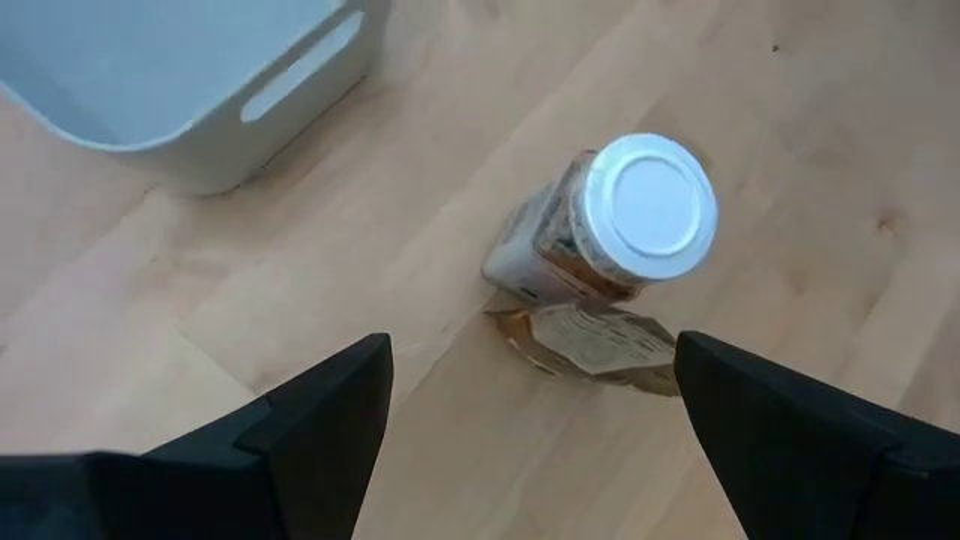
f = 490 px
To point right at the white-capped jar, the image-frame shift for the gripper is up.
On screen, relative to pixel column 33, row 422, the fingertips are higher.
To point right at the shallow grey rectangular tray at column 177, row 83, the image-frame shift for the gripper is up.
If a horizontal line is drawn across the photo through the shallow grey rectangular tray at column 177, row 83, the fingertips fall below it.
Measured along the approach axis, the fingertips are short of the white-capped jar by 0.037 m.
